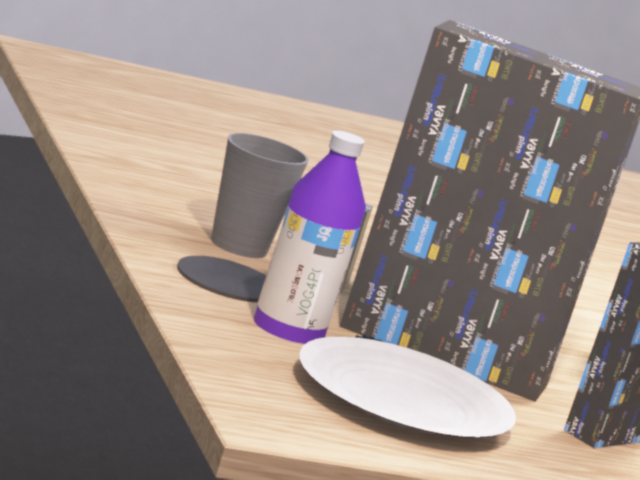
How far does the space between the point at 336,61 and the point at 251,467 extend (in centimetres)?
330.1

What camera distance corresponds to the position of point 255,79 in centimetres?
501.3

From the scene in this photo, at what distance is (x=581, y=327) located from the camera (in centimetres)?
244.6

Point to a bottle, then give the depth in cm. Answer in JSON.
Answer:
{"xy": [314, 246], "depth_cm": 210.9}

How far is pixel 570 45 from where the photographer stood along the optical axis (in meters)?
5.50

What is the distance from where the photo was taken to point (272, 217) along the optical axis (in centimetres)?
232.4

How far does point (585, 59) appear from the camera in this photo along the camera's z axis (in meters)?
5.55

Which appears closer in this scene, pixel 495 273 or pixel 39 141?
pixel 495 273

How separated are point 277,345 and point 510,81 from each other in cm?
31.7

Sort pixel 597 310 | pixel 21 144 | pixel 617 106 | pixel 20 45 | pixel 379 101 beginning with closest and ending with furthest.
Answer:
1. pixel 617 106
2. pixel 597 310
3. pixel 20 45
4. pixel 21 144
5. pixel 379 101

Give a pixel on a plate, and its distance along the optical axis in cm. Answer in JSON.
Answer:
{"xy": [407, 387], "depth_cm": 209.8}

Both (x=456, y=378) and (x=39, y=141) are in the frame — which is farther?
(x=39, y=141)

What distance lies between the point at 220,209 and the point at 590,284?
0.49 m

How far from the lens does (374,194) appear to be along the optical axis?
8.870 ft

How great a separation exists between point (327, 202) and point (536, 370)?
25.6cm

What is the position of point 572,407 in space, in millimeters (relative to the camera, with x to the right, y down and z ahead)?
(227, 151, 2117)

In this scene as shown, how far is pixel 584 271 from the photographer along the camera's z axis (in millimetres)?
2170

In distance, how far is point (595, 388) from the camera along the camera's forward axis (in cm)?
210.0

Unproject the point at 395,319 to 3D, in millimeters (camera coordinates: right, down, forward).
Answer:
(70, 74, 2198)
